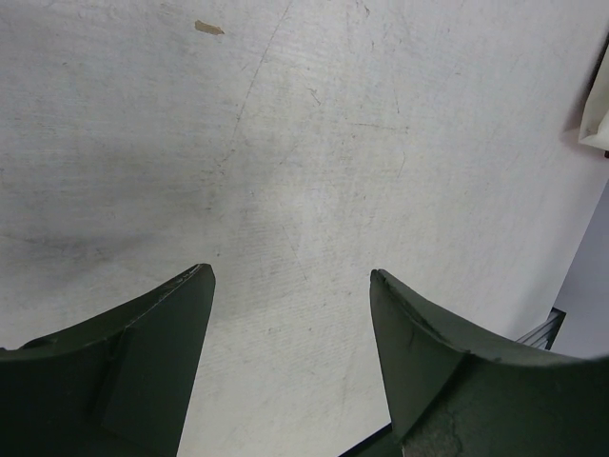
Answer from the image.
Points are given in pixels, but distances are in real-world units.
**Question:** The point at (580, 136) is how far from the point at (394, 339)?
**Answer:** 44.2 cm.

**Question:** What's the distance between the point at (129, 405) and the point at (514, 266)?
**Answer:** 50.3 cm.

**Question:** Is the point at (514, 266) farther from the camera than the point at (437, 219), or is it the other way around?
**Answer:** The point at (514, 266).

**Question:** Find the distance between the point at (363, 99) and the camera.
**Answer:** 21.5 cm.

